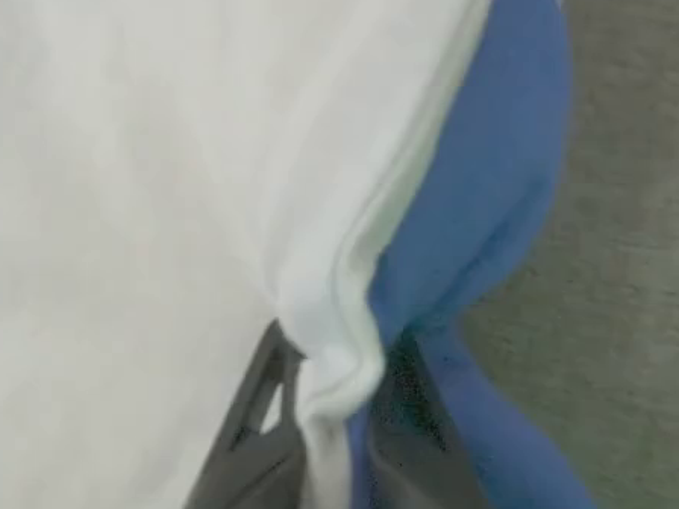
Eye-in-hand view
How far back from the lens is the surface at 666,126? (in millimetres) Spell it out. One hundred thirty-three millimetres
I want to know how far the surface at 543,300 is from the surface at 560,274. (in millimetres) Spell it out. Five millimetres
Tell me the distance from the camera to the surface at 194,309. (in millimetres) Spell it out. One hundred thirty-three millimetres
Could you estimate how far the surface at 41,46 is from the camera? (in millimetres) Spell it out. One hundred fifty millimetres
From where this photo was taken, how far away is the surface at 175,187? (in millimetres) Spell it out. One hundred thirty-six millimetres
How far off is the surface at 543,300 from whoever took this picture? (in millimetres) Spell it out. One hundred thirty-one millimetres
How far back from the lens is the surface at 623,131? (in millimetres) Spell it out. One hundred thirty-five millimetres
